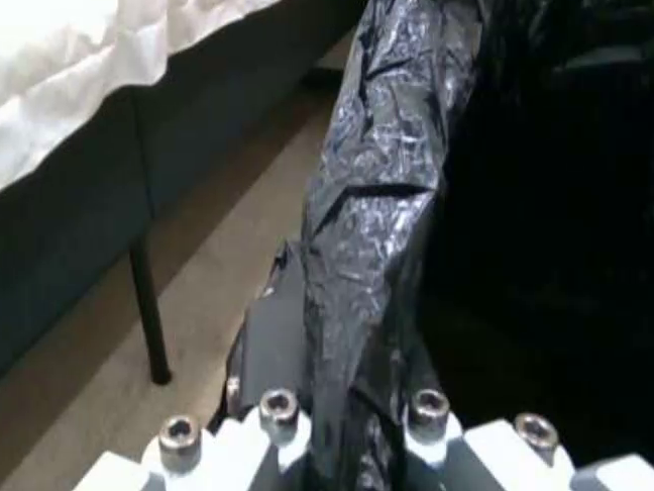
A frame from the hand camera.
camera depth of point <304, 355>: 0.108 m
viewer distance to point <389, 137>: 0.117 m
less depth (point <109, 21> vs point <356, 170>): point <356, 170>
